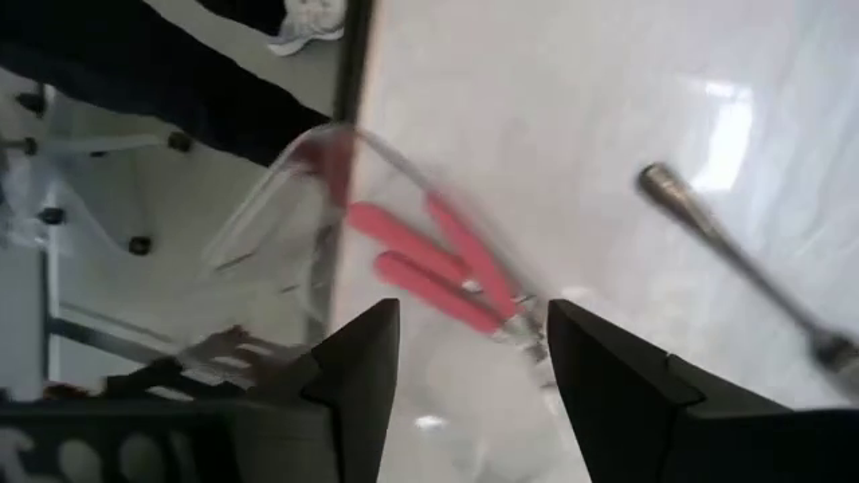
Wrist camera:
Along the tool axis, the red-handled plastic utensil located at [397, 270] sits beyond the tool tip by 194 millimeters.
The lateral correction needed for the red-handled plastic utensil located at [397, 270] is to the left.
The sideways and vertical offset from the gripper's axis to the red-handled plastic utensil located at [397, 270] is 40 millimeters left and 74 millimeters down.
